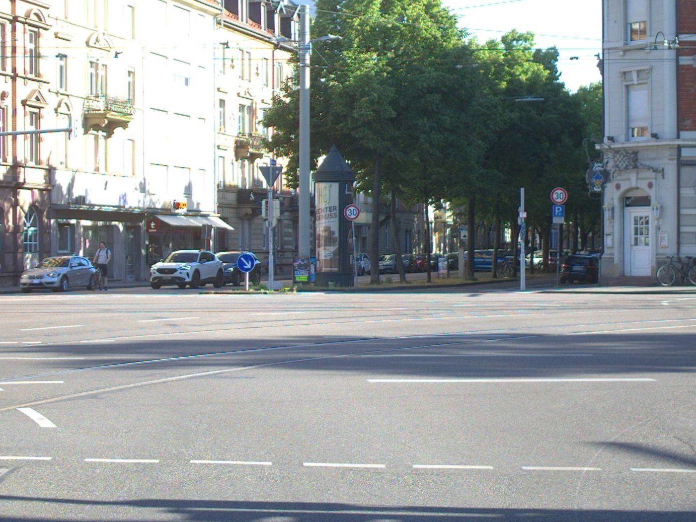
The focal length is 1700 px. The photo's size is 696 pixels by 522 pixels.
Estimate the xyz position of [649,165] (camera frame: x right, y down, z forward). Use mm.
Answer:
(10400, -3281, 59010)

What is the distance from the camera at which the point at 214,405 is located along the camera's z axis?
14402mm

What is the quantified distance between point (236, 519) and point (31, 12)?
6676 cm

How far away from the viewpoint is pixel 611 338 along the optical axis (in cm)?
2353

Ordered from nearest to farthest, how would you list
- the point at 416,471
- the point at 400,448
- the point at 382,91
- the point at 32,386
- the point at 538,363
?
the point at 416,471
the point at 400,448
the point at 32,386
the point at 538,363
the point at 382,91

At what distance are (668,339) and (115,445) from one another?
13.2m

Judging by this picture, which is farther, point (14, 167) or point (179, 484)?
point (14, 167)

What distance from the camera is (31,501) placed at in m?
9.17

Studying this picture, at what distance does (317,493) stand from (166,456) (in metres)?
1.65

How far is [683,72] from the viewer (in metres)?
57.9

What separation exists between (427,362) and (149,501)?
33.7 feet

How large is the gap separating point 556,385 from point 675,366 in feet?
9.13

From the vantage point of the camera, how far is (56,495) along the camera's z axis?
30.8 feet

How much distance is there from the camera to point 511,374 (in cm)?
1802

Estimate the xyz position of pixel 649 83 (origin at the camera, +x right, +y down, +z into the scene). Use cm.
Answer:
(1044, -612, 5933)

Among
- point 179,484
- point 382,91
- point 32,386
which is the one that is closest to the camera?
point 179,484

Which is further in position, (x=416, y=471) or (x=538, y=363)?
(x=538, y=363)

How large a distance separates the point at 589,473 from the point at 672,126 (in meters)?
48.7

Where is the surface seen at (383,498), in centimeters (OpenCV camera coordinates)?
(20, 133, 960)

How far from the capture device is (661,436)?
12.8m

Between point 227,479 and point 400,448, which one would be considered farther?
point 400,448

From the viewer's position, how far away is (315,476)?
10351 millimetres

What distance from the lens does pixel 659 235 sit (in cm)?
5904
